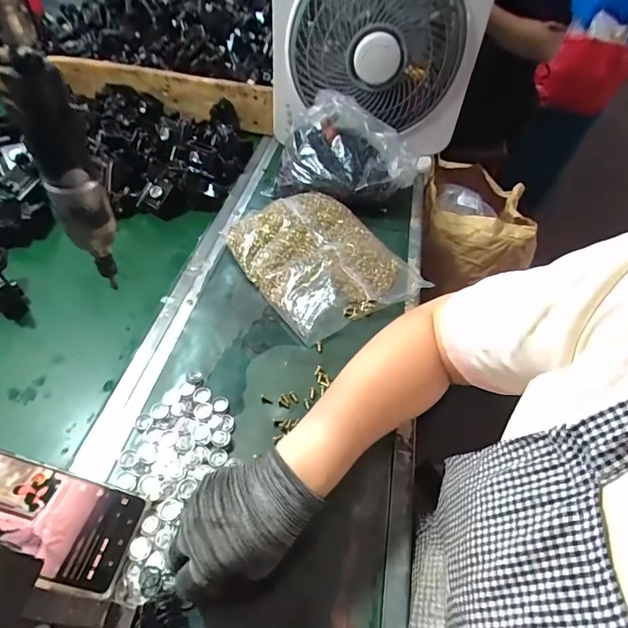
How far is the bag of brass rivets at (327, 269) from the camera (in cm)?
58.8
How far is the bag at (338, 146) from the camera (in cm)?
66.3
